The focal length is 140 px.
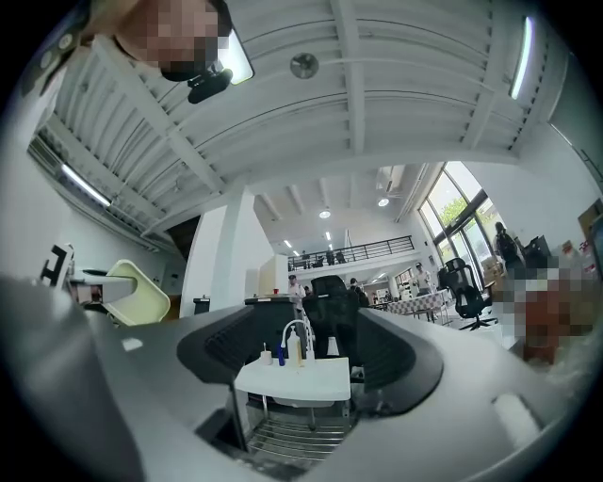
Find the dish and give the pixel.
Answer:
[134, 297]

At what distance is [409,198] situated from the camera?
15.714ft

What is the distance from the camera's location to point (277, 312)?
1.216 metres

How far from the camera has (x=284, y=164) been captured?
5.340ft

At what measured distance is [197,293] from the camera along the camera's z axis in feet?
4.972

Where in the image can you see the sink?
[325,381]

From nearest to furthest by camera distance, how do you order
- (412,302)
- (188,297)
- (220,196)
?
(188,297)
(220,196)
(412,302)

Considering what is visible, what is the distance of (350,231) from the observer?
22.233ft

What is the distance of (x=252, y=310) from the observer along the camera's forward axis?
85 mm

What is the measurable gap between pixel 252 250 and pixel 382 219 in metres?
6.169

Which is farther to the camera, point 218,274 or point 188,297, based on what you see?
point 188,297

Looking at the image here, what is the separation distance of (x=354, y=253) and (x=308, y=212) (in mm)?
2904

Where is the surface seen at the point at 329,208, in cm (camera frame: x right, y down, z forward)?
(117.1, -138.8, 647.9)

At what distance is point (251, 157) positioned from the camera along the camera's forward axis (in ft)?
5.106

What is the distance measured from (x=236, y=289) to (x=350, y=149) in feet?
6.349

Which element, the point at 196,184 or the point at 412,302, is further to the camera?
the point at 412,302

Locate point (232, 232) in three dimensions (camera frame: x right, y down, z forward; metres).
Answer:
(-0.716, -0.062, 1.328)

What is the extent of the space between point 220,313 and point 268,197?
6003 mm

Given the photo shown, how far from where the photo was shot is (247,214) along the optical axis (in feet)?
5.226
